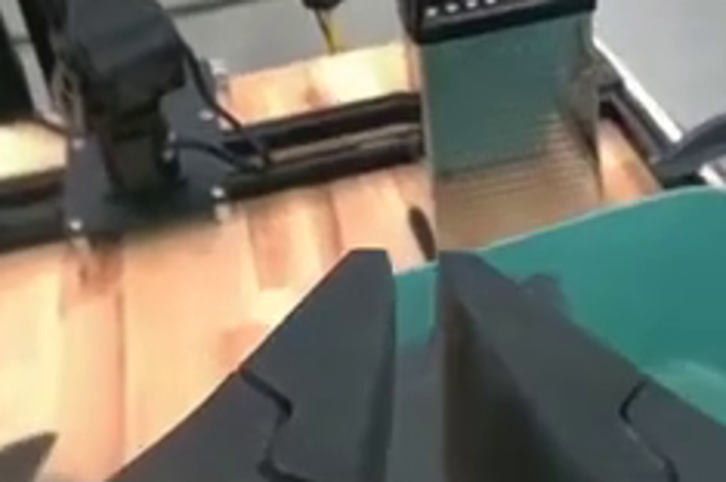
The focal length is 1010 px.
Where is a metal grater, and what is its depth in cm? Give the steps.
Position in the image: (502, 23)
Opposite edges: (415, 79), (595, 52)
Size in the image = sqrt((595 - 415)^2 + (79 - 52)^2) = 182 px
True size ≈ 11.3 cm
Depth = focal length * true size / size in the image = 1010 * 11.3 / 182 = 62.7 cm
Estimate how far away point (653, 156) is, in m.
0.712
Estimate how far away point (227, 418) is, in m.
0.068
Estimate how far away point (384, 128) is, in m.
0.795
